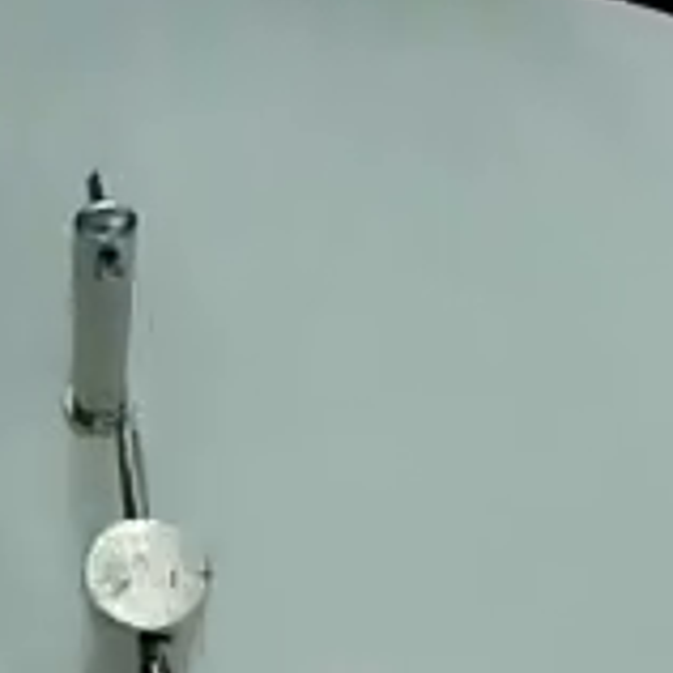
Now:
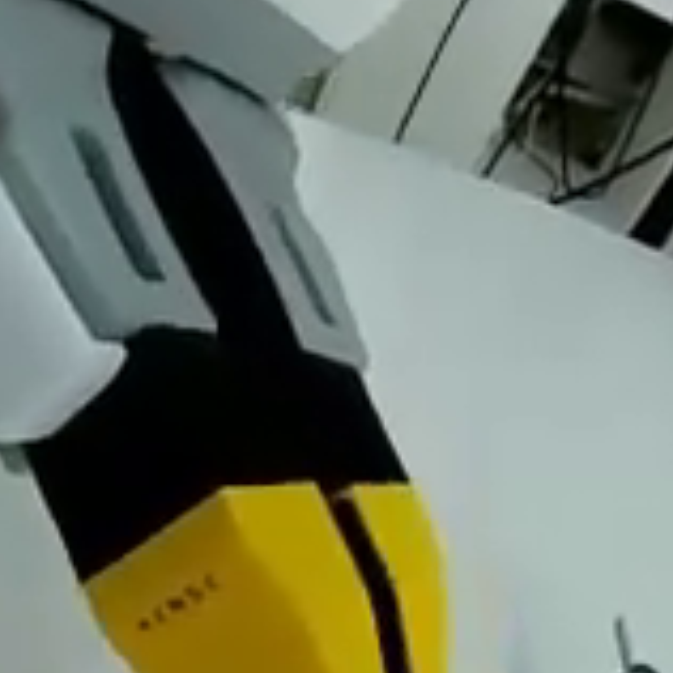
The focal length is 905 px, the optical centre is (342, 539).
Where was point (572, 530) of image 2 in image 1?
[148, 157]
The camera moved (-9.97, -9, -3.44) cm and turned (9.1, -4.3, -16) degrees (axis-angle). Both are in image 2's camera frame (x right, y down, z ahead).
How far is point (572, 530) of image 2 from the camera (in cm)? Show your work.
Match in image 1: (148, 157)
Lens distortion: too large to triangulate
Depth ≈ 33.7 cm
